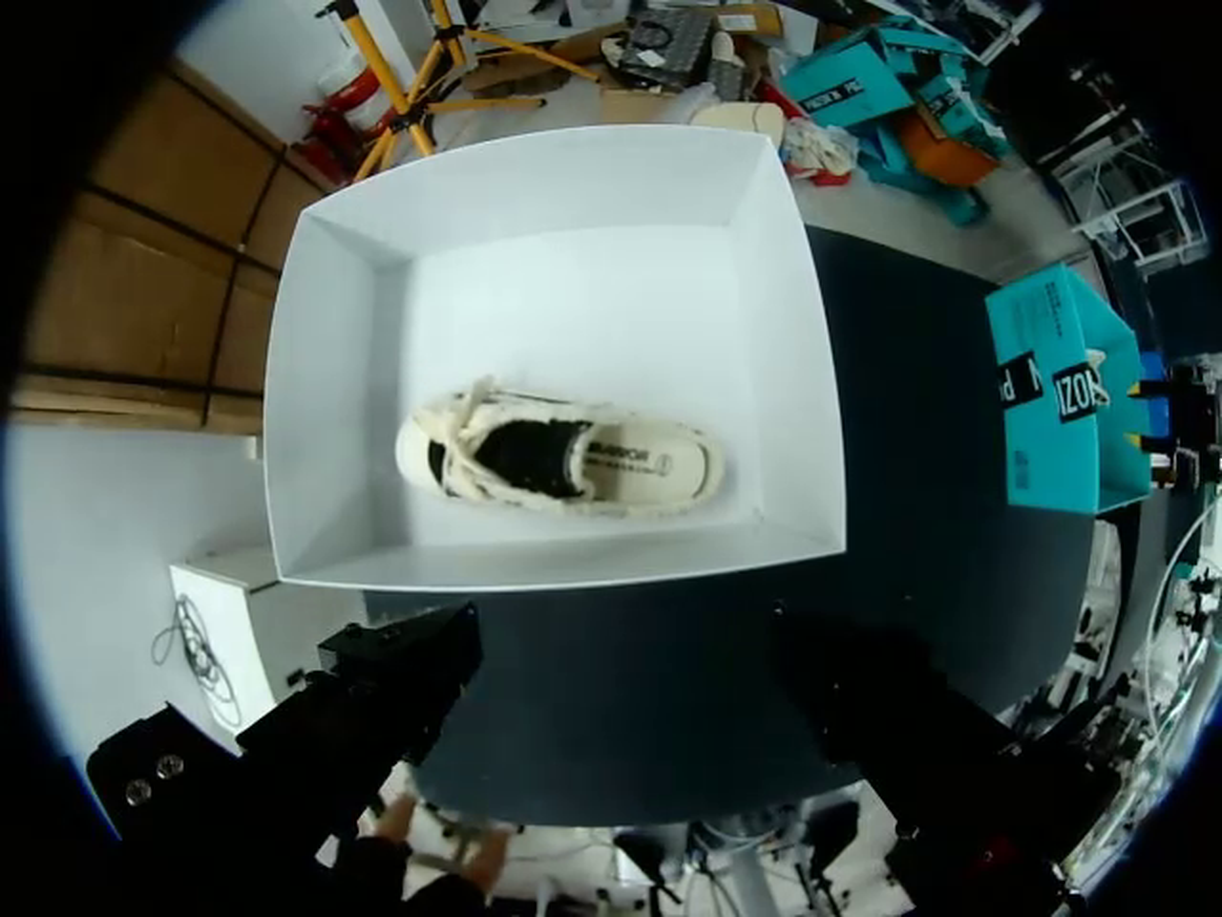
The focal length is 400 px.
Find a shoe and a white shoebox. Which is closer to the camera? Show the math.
Shoe: at (489, 444), depth ~ 28.2 cm
White shoebox: at (621, 266), depth ~ 34.0 cm
Depths: 28.2 < 34.0
Closer: shoe
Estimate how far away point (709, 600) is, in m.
0.345
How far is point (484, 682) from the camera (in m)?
0.343
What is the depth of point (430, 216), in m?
0.275
